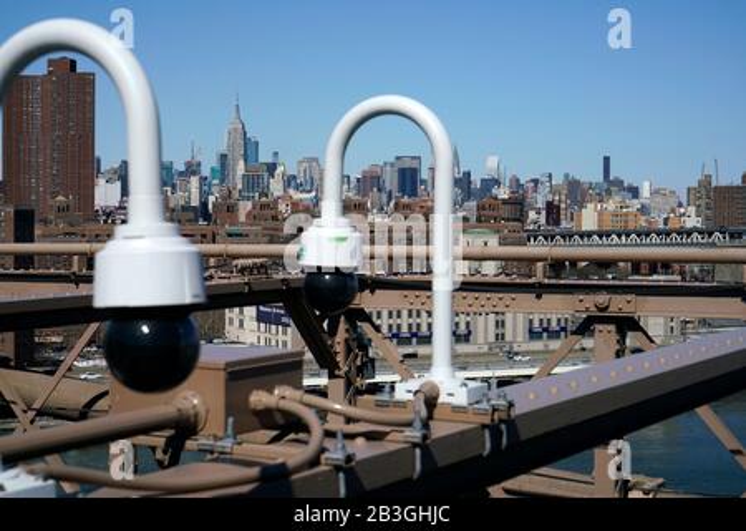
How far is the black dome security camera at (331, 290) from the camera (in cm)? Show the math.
Edge pixels: (304, 289), (358, 289)
True size ≈ 17.9 cm
Size in pixels = 358 − 304 = 54 px
Focal length ≈ 1290 px
Depth = focal length × true size ÷ size in pixels = 1290 × 17.9 ÷ 54 = 427.6 cm
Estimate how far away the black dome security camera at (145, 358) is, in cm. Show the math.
Edge pixels: (103, 352), (199, 352)
True size ≈ 20.0 cm
Size in pixels = 199 − 103 = 96 px
Depth = focal length × true size ÷ size in pixels = 1290 × 20.0 ÷ 96 = 268.8 cm
